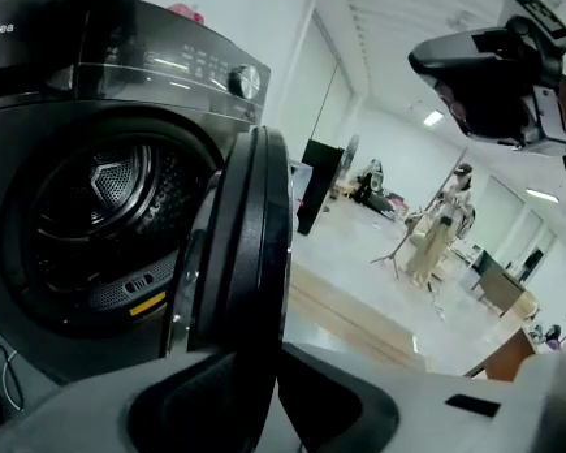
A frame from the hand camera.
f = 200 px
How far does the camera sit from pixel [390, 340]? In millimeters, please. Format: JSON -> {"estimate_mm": 1258}
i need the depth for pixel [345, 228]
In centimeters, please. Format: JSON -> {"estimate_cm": 308.8}
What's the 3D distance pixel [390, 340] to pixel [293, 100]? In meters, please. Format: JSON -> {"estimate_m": 2.797}
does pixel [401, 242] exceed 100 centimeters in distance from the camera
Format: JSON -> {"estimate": true}
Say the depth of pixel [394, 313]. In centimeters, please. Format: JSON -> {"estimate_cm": 161.8}
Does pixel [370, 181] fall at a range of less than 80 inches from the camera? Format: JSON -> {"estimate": false}
